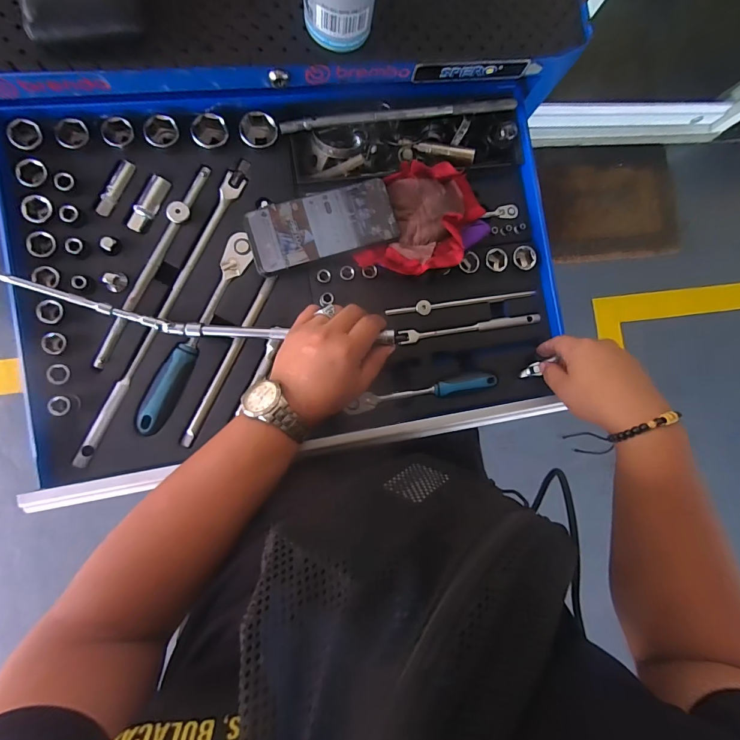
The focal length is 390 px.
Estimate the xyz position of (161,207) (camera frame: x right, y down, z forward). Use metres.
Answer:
(-0.227, -0.176, 0.420)

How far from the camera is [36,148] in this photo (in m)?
0.390

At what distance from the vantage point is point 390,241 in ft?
1.438

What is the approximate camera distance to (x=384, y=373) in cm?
45.3

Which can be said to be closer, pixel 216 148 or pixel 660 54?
pixel 216 148

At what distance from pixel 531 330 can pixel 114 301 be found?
475 mm

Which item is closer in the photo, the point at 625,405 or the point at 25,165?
the point at 625,405

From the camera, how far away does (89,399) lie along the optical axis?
40.4 cm

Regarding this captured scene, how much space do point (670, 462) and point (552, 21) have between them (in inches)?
18.20

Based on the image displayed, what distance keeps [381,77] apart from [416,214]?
0.143 metres

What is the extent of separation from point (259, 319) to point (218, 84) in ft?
0.846

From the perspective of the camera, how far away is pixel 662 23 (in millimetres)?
1522

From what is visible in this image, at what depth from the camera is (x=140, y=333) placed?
410mm

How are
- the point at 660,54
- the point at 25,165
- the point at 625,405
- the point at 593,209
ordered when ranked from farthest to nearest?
the point at 660,54 > the point at 593,209 > the point at 25,165 > the point at 625,405

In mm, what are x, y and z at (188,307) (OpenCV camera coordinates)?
(-198, -68, 421)

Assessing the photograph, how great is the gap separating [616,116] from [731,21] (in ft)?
1.460

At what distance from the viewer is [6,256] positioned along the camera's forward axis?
0.382m

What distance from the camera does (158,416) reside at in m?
0.412

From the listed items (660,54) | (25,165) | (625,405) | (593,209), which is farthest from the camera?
(660,54)

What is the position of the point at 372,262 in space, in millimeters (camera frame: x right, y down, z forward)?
(3, -121, 438)

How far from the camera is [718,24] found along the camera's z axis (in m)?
1.445

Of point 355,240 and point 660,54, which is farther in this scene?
point 660,54

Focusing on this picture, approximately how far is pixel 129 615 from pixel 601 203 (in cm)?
164.3
